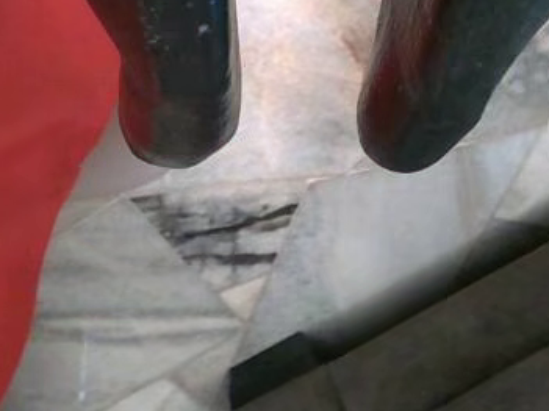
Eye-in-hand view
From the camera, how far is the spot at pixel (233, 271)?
Looks like 31.8 in.
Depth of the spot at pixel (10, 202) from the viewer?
That's 14.6 in.
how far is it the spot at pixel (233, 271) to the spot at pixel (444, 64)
They're about 29.4 in apart.
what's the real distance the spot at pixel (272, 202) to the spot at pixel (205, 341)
It comes to 9.4 in.
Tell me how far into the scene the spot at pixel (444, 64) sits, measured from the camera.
I'd estimate 2.7 in.
